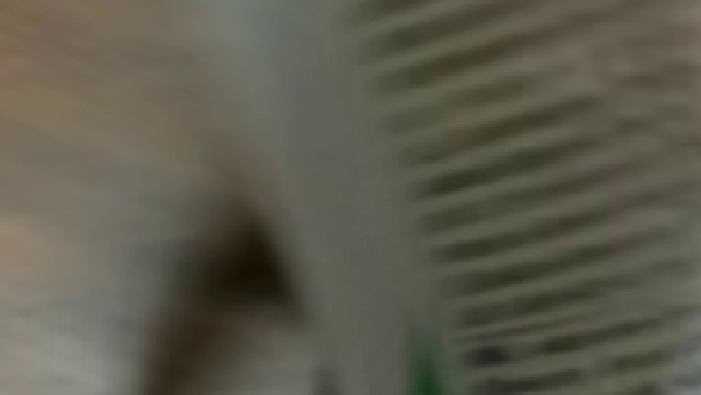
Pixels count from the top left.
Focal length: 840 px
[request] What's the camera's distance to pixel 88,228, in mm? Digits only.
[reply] 93
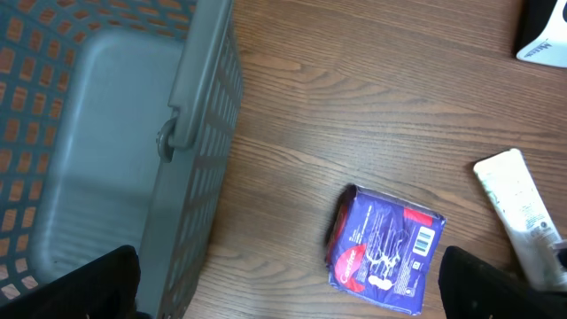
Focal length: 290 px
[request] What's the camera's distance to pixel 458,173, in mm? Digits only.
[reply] 404
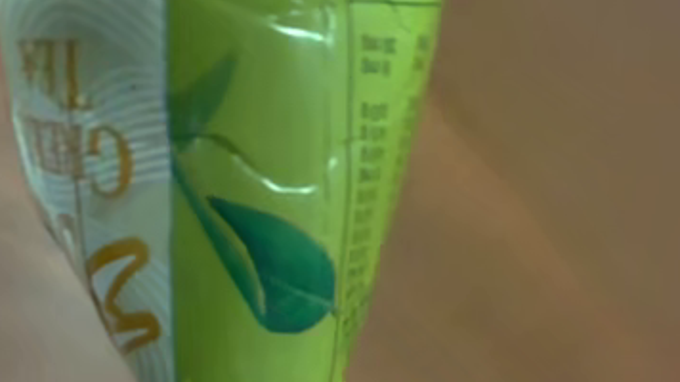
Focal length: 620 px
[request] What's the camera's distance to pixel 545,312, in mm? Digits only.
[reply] 506
